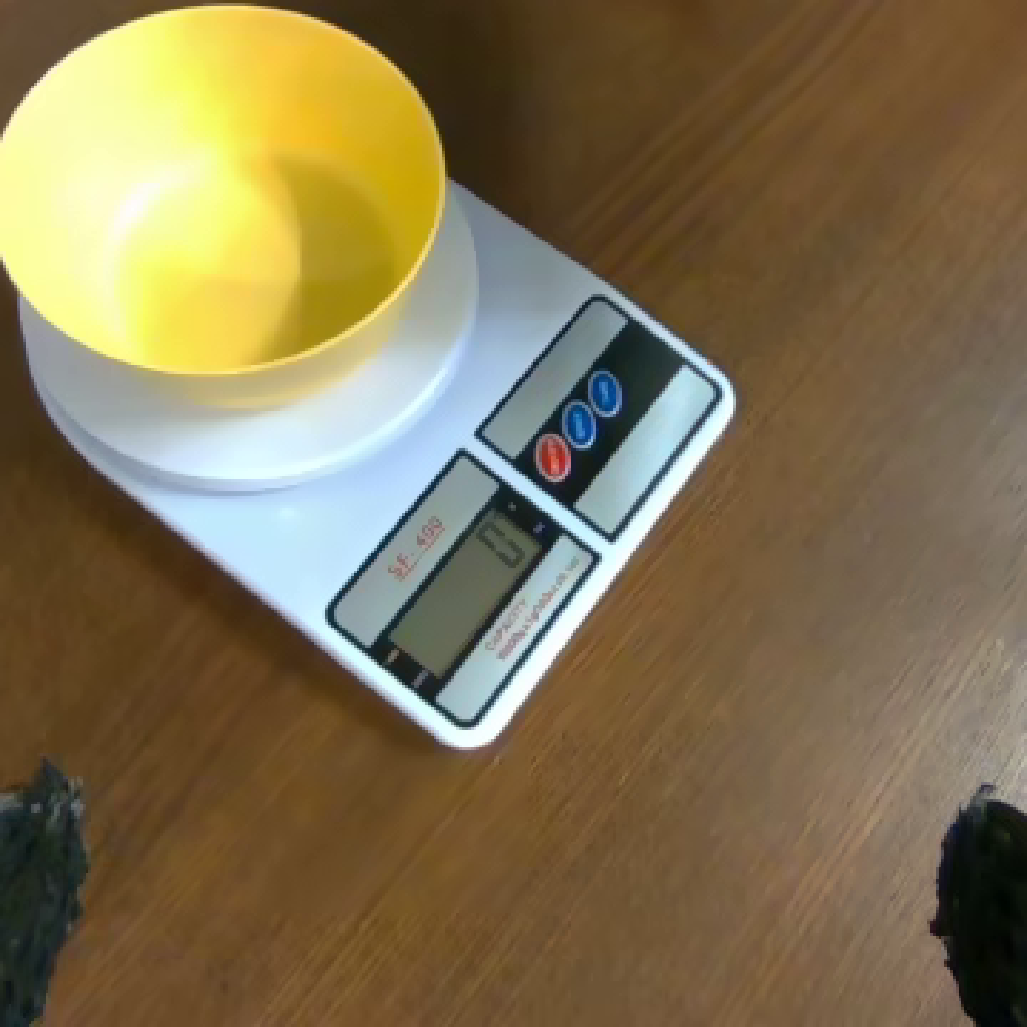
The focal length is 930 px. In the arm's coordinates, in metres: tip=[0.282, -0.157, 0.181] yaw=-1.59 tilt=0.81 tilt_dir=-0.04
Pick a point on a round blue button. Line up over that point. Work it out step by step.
Round blue button: pixel (603, 386)
Where the gripper would land: (503, 854)
Error right in the image ≈ 0.030 m
Error up in the image ≈ 0.146 m
Image right, in the arm's axes = (cos(yaw), sin(yaw)) = (cos(-1.59), sin(-1.59)) = (-0.019, -1.000)
Image up, in the arm's axes = (-sin(yaw), cos(yaw)) = (1.000, -0.019)
Move = error right × image right + error up × image up = 0.030 × (-0.019, -1.000) + 0.146 × (1.000, -0.019) = (0.145, -0.033) m
Target = tip + move = (0.282, -0.157) + (0.145, -0.033) = (0.427, -0.190) m
Length of the move = √(0.145² + (-0.033)²) = 0.149 m
Already lined up (within 0.02 m)? 0.149 ≥ 0.02, so no
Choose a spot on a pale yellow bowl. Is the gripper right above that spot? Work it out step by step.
Pale yellow bowl: pixel (223, 181)
Where the gripper would land: (503, 854)
Error right in the image ≈ -0.094 m
Error up in the image ≈ 0.202 m
Image right, in the arm's axes = (cos(yaw), sin(yaw)) = (cos(-1.59), sin(-1.59)) = (-0.019, -1.000)
Image up, in the arm's axes = (-sin(yaw), cos(yaw)) = (1.000, -0.019)
Move = error right × image right + error up × image up = -0.094 × (-0.019, -1.000) + 0.202 × (1.000, -0.019) = (0.204, 0.090) m
Target = tip + move = (0.282, -0.157) + (0.204, 0.090) = (0.486, -0.067) m
Length of the move = √(0.204² + 0.090²) = 0.223 m
Lined up (within 0.02 m)? 0.223 ≥ 0.02, so no
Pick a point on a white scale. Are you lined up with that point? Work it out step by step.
White scale: pixel (426, 503)
Where the gripper would land: (503, 854)
Error right in the image ≈ -0.026 m
Error up in the image ≈ 0.102 m
Image right, in the arm's axes = (cos(yaw), sin(yaw)) = (cos(-1.59), sin(-1.59)) = (-0.019, -1.000)
Image up, in the arm's axes = (-sin(yaw), cos(yaw)) = (1.000, -0.019)
Move = error right × image right + error up × image up = -0.026 × (-0.019, -1.000) + 0.102 × (1.000, -0.019) = (0.102, 0.024) m
Target = tip + move = (0.282, -0.157) + (0.102, 0.024) = (0.384, -0.133) m
Length of the move = √(0.102² + 0.024²) = 0.105 m
Lined up (within 0.02 m)? 0.105 ≥ 0.02, so no
